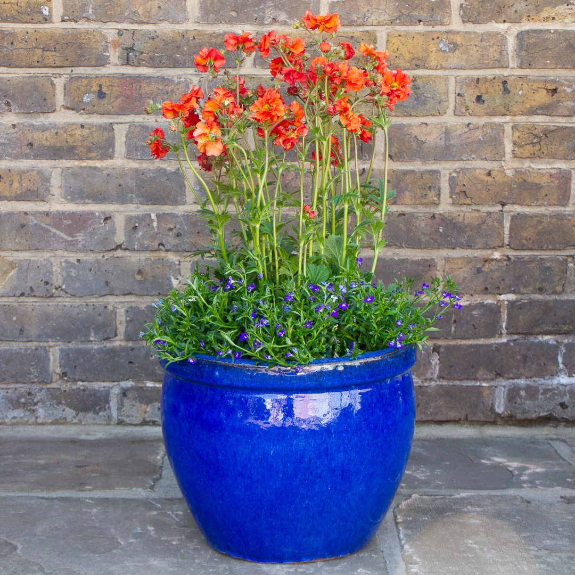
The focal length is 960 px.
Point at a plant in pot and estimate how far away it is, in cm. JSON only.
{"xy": [290, 300], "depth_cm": 132.1}
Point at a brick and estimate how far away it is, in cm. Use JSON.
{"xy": [508, 274], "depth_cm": 180.1}
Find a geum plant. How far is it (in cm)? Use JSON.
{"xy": [282, 226], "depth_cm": 141.6}
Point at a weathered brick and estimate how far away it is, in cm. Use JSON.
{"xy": [120, 92], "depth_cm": 177.0}
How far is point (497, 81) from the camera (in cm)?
176.3
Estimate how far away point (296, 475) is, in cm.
128.5
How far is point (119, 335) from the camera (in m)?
1.820
